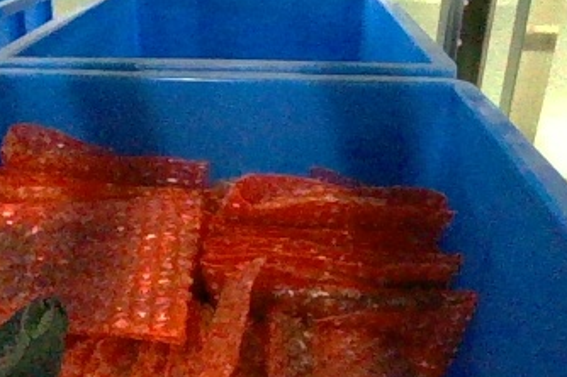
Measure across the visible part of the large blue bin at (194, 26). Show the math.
Real size ≈ 35.4 cm
Opposite edges: (47, 24), (422, 30)
Apparent size = √((422 − 47)² + (30 − 24)²) = 375 px
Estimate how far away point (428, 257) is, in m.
0.406
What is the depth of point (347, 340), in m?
0.368
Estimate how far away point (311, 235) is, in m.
0.402
